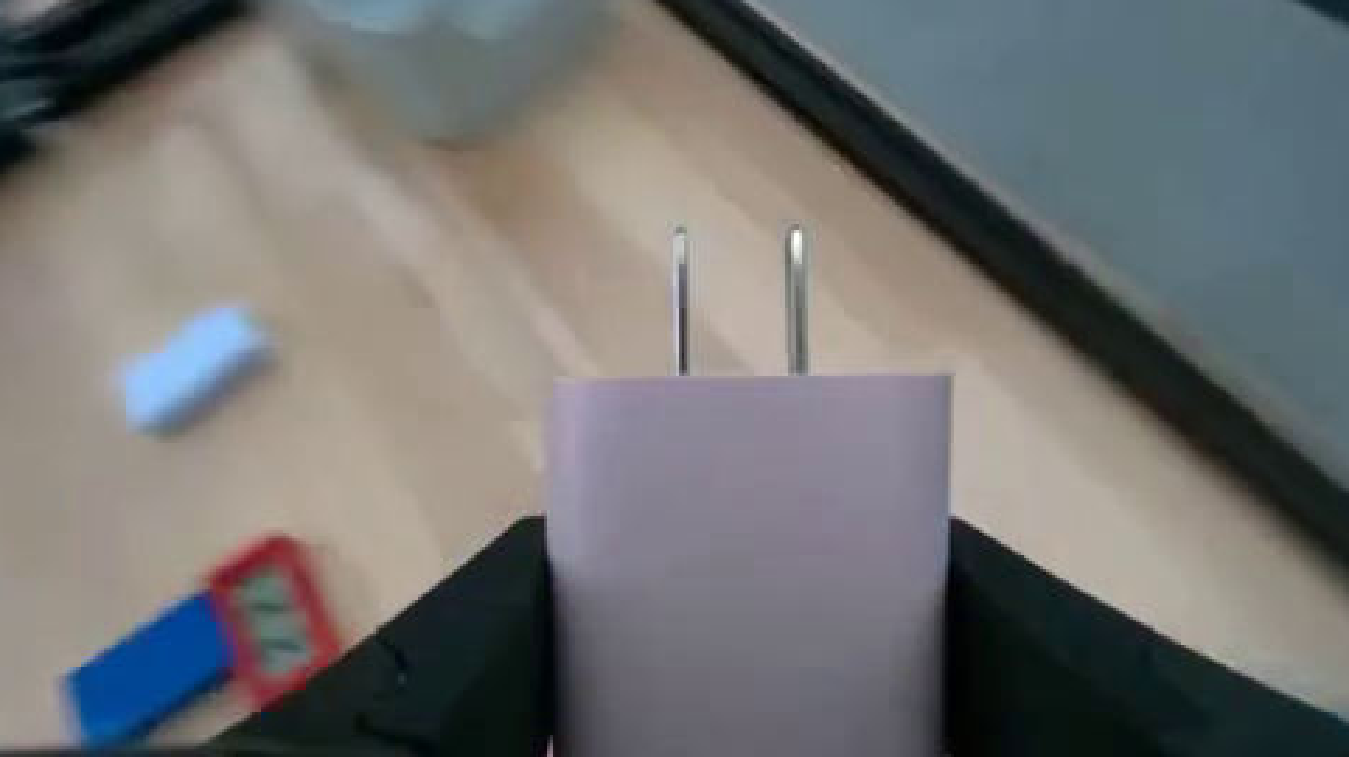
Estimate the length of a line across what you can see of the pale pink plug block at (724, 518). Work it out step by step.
Actual size ~ 3.9 cm
Endpoints: (548, 518), (946, 518)
Size in the image = 946 - 548 = 398 px
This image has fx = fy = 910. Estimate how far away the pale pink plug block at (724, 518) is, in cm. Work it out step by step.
Distance from the camera = focal length * actual size / size in the image = 910 * 3.9 / 398 = 8.9 cm
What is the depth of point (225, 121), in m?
0.498
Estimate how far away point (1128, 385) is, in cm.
33.8
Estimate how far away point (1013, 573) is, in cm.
8.8
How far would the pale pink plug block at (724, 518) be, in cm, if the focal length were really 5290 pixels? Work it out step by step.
Distance from the camera = focal length * actual size / size in the image = 5290 * 3.9 / 398 = 51.8 cm
